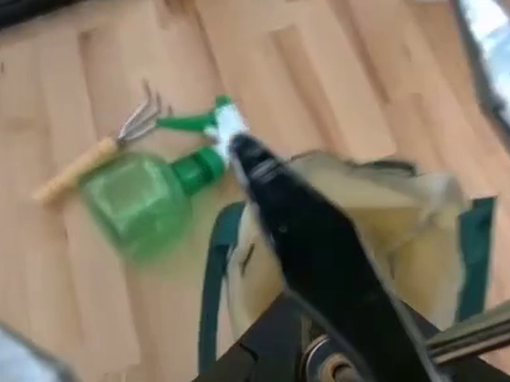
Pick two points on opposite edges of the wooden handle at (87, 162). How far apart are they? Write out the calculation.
Physical size ≈ 9.1 cm
Opposite edges: (36, 201), (116, 141)
Size in the image = √((116 − 36)² + (201 − 141)²) = 100 px
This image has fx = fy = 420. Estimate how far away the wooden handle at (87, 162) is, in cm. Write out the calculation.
Distance from the camera = focal length × physical size ÷ size in the image = 420 × 9.1 ÷ 100 = 38.2 cm
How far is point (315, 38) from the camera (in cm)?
43.1
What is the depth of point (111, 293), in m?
0.376
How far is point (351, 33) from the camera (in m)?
0.428
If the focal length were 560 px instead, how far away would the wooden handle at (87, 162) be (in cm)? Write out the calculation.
Distance from the camera = focal length × physical size ÷ size in the image = 560 × 9.1 ÷ 100 = 51.0 cm
